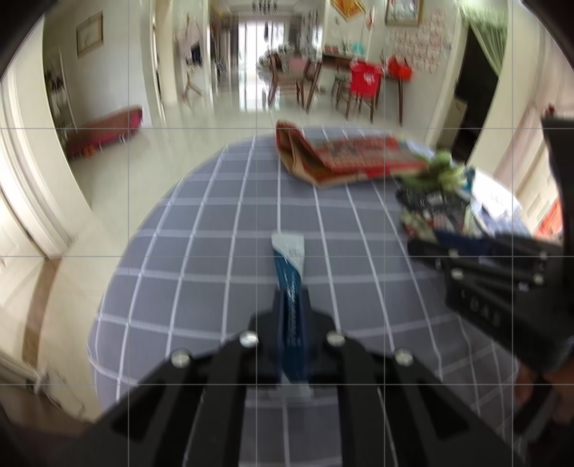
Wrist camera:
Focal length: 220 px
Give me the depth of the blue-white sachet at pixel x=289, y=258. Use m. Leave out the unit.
0.138
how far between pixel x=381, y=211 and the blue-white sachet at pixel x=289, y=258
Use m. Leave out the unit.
0.104
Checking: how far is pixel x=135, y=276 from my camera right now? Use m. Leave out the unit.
0.131
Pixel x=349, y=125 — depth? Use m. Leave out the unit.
2.160
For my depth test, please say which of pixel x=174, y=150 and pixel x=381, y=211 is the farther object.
pixel x=174, y=150
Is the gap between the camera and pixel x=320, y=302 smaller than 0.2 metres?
yes
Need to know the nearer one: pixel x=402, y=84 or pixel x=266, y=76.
pixel x=402, y=84
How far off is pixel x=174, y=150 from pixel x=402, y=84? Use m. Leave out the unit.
2.942
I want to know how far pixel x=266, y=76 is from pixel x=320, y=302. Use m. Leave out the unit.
4.778
